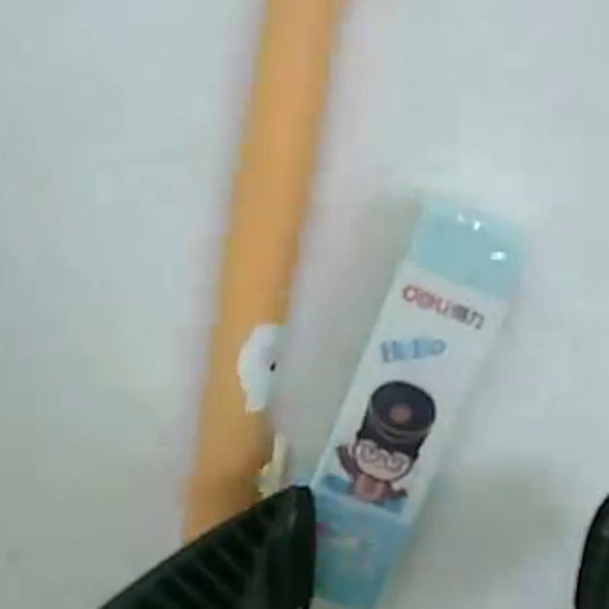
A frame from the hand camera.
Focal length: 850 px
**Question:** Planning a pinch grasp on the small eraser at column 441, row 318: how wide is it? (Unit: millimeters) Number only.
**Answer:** 19

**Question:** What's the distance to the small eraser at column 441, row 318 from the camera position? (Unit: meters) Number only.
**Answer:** 0.137

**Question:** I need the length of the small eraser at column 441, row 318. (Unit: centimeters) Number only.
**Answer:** 7.0

